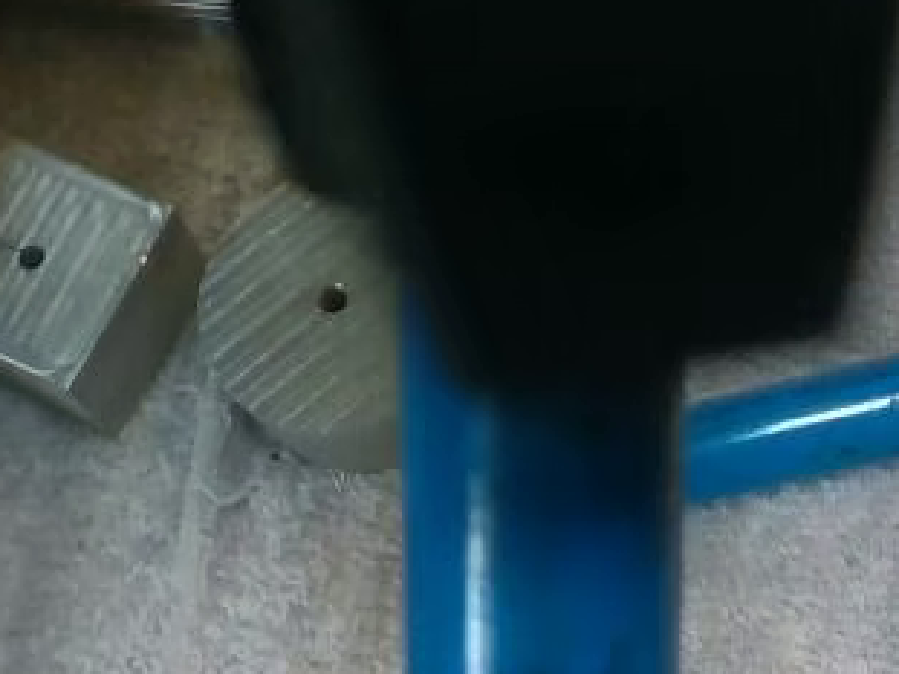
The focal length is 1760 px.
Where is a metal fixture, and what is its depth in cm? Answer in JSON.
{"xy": [56, 279], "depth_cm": 32.1}
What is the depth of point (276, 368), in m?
0.310
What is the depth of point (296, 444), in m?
0.318
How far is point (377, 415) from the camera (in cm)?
30.5
